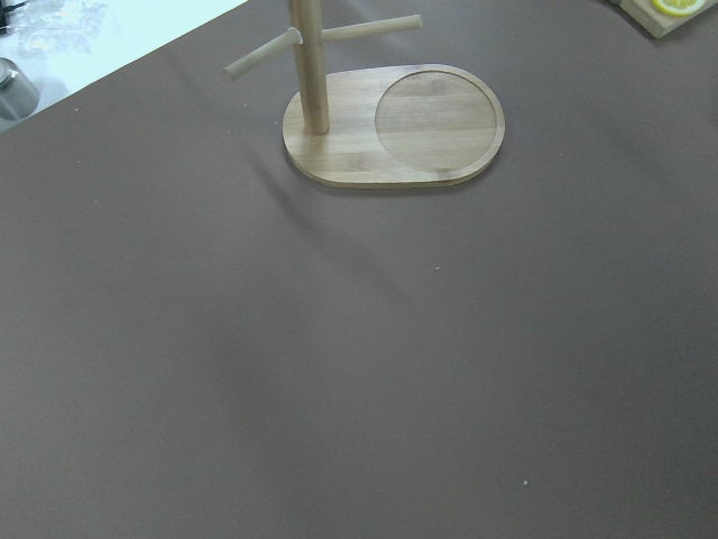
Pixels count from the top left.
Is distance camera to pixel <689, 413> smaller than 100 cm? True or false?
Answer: true
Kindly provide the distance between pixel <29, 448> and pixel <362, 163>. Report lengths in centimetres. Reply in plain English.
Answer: Measured in 3D, the distance from pixel <29, 448> to pixel <362, 163> is 37 cm.
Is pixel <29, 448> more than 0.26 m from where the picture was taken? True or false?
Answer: true
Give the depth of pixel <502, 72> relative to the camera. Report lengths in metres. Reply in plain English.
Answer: Pixel <502, 72> sits 0.55 m from the camera.
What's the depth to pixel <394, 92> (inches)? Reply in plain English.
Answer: The z-distance from the camera to pixel <394, 92> is 21 in.
